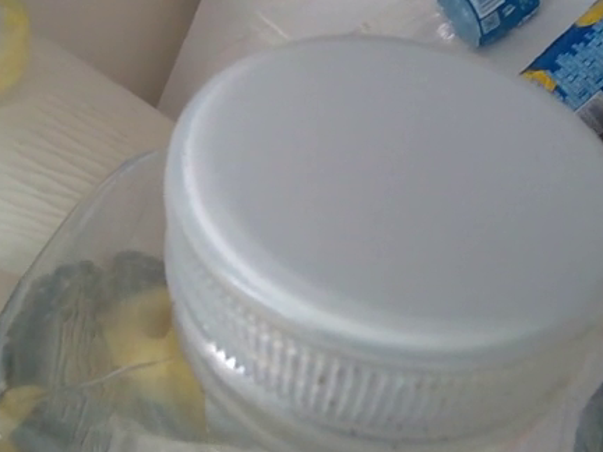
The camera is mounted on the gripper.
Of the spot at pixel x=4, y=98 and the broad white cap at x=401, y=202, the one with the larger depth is the spot at pixel x=4, y=98.
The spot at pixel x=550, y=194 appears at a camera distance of 72 millimetres.
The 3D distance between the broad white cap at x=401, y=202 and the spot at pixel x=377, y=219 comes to 4 millimetres.
